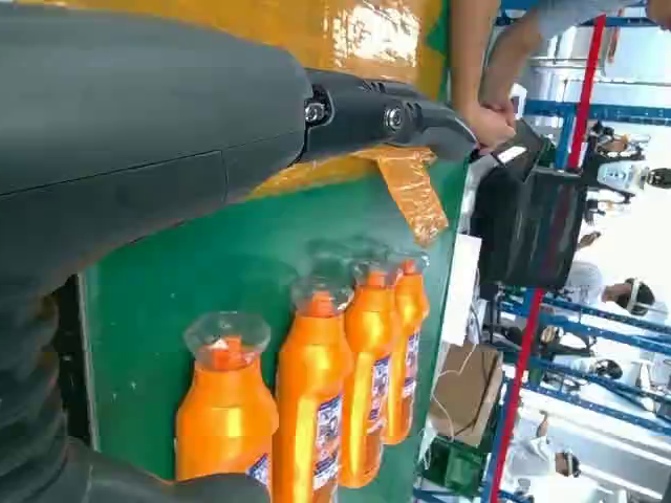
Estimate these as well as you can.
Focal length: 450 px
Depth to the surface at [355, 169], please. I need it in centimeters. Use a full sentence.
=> The distance between the lens and the surface at [355, 169] is 53.2 centimeters.
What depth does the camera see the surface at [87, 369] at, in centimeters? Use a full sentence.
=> From the viewpoint of this photo, the surface at [87, 369] is 28.8 centimeters away.
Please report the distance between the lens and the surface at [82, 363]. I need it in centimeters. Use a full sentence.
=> The distance between the lens and the surface at [82, 363] is 28.4 centimeters.
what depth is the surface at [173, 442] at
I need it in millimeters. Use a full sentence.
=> In this image, the depth of the surface at [173, 442] is roughly 372 millimeters.
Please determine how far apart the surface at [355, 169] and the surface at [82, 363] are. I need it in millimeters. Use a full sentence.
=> The 3D distance between the surface at [355, 169] and the surface at [82, 363] comes to 349 millimeters.
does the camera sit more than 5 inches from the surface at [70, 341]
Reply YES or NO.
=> YES
